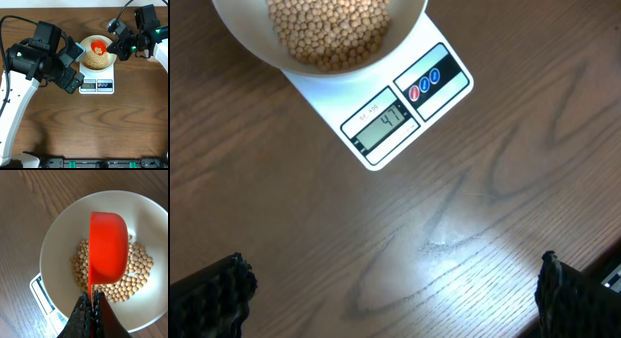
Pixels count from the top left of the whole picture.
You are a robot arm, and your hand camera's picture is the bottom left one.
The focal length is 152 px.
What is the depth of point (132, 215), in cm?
20.7
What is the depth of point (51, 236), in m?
0.206
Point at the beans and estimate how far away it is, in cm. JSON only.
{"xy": [135, 275], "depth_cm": 21.5}
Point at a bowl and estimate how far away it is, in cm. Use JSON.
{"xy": [163, 230], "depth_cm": 17.6}
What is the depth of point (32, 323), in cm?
28.5
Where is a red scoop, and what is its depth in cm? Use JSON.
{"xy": [108, 250], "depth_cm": 10.1}
